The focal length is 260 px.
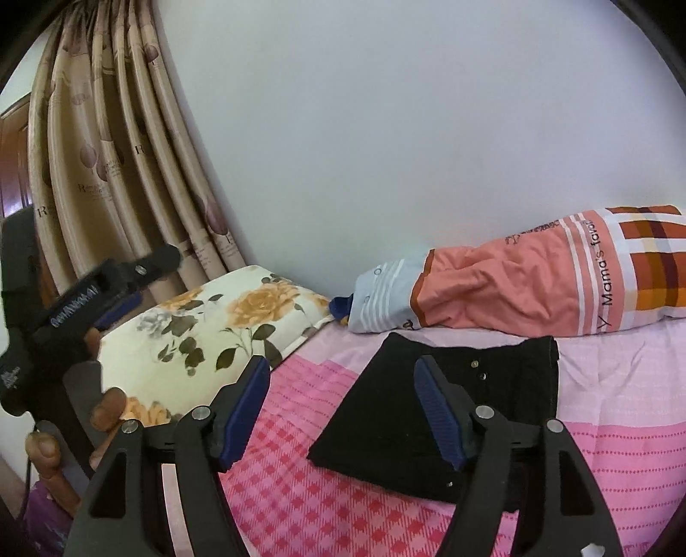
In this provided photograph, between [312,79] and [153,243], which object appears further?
[153,243]

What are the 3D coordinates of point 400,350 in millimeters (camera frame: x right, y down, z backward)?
(86, 89, -383)

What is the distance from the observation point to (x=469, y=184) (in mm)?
422

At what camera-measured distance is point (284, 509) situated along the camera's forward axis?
229 millimetres

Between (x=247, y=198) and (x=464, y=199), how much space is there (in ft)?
2.318

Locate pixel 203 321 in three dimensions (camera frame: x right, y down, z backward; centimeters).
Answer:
(-33.5, 7.3, -57.1)

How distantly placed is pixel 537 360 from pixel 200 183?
1.099 m

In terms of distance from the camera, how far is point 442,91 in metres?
0.347

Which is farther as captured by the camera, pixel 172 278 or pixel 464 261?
pixel 172 278

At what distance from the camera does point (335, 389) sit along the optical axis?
1.324 ft

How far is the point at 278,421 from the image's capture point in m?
0.376

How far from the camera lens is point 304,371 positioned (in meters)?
0.480

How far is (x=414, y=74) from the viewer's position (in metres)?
0.353

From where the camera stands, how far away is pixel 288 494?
24.7 cm

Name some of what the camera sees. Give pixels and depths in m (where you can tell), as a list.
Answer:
- big flowered pillow [206, 339]: 0.525 m
- folded black pants [389, 421]: 0.282 m
- wall [386, 129]: 0.456 m
- orange bolster [515, 287]: 0.334 m
- pink bedsheet [622, 463]

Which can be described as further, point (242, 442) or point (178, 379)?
point (178, 379)

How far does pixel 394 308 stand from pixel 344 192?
12.53 inches

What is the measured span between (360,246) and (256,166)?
0.429 meters
